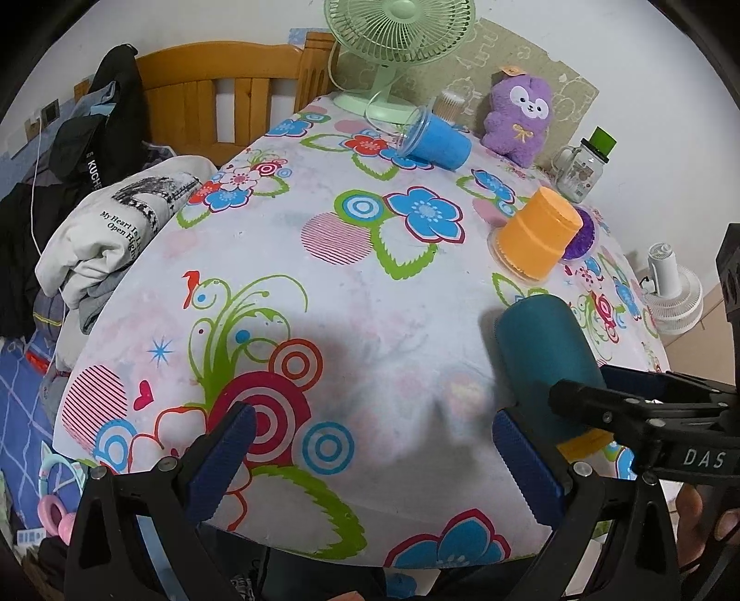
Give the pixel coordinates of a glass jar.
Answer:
[582,170]

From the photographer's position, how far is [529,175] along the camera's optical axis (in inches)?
17.92

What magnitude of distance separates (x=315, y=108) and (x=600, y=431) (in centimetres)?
55.0

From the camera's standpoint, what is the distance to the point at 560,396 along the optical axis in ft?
0.382

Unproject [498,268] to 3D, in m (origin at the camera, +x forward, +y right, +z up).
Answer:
(0.248, 0.119, 0.051)

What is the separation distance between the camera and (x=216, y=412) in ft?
0.424

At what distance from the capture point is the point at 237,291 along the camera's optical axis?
0.170 metres

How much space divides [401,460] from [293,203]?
0.710ft

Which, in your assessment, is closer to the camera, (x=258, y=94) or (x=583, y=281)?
(x=583, y=281)

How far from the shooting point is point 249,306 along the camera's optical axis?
167mm

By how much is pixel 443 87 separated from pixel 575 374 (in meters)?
0.628

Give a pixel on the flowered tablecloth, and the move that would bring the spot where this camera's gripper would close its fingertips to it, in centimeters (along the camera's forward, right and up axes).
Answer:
(370, 277), offset (7.2, -0.1, 6.7)

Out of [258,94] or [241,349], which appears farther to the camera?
[258,94]

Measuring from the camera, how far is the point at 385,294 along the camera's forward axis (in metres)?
0.198

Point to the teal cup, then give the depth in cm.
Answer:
[541, 356], 14.7 cm

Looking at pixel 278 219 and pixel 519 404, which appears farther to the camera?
pixel 278 219

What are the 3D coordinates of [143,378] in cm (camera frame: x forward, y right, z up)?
(12.3, -13.3, -3.3)

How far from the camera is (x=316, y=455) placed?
0.433 ft

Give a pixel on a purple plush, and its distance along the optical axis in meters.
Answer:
[517,120], 0.398 meters

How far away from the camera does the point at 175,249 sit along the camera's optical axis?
6.81 inches

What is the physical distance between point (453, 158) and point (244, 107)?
54.6 cm

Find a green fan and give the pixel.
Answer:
[393, 50]
